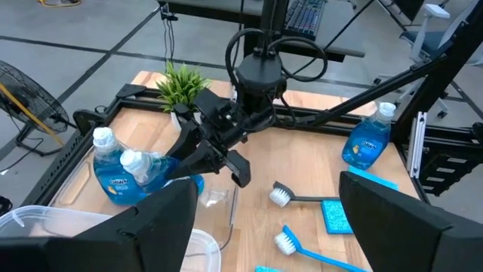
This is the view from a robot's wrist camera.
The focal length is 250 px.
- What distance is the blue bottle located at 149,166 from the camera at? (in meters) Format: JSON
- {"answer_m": 0.322}
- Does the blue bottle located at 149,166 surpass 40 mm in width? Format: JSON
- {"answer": true}
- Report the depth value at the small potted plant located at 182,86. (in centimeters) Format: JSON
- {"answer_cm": 51.6}
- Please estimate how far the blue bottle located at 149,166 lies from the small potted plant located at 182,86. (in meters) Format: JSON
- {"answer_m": 0.244}
